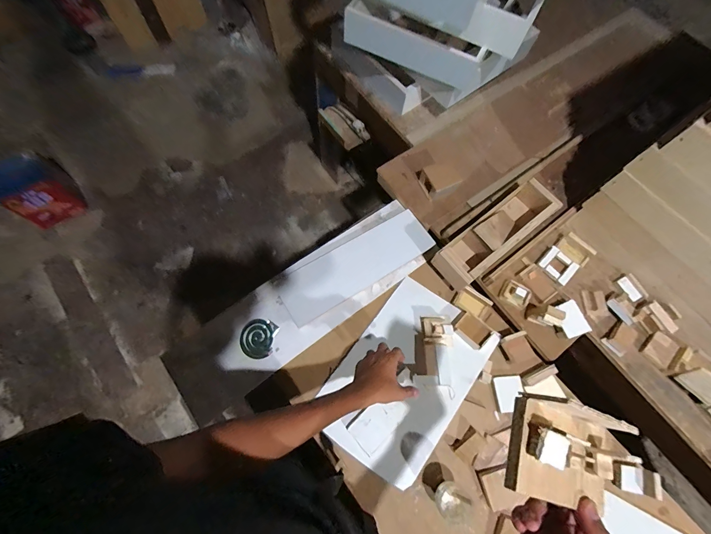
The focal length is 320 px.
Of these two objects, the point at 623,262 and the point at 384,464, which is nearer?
the point at 384,464

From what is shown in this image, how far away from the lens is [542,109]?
101.2cm

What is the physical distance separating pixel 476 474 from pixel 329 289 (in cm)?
51.1

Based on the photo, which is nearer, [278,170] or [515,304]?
[515,304]

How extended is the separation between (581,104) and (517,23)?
461mm

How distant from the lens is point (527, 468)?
0.955ft

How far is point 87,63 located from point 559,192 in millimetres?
2357

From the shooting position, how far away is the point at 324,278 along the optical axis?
80.2 cm

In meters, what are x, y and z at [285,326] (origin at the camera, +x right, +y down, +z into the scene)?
(-0.169, 0.144, 0.773)

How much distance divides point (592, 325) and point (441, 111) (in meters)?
0.749

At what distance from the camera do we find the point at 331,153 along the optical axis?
1707 mm

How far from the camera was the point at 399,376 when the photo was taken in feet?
2.397

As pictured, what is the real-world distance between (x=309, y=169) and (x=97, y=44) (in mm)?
1264

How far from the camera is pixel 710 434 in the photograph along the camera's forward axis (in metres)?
0.706

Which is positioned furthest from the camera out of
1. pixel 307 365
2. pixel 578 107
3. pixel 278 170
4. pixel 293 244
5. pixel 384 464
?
pixel 278 170

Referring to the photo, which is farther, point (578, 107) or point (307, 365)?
point (578, 107)

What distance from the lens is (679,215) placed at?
0.685 metres

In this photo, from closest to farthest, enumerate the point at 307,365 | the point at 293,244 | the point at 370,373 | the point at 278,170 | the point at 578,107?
1. the point at 370,373
2. the point at 307,365
3. the point at 578,107
4. the point at 293,244
5. the point at 278,170

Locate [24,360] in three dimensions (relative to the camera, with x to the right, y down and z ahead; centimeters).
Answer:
(-149.9, 42.4, 145.5)

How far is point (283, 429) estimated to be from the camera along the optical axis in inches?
18.65

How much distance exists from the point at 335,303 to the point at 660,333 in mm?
785

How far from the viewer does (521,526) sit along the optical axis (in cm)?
30.6

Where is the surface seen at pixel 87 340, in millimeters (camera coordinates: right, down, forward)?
(-1257, 342, 1504)
